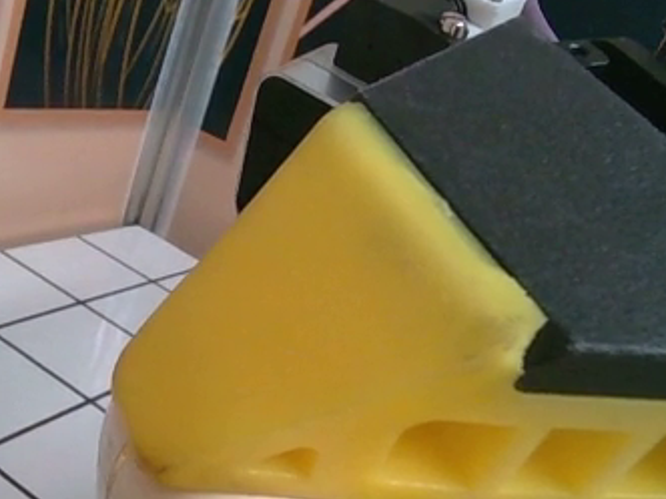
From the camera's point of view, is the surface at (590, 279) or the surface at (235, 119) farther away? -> surface at (235, 119)
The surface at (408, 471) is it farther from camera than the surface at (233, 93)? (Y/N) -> N.
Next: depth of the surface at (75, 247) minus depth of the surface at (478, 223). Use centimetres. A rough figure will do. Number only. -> 66
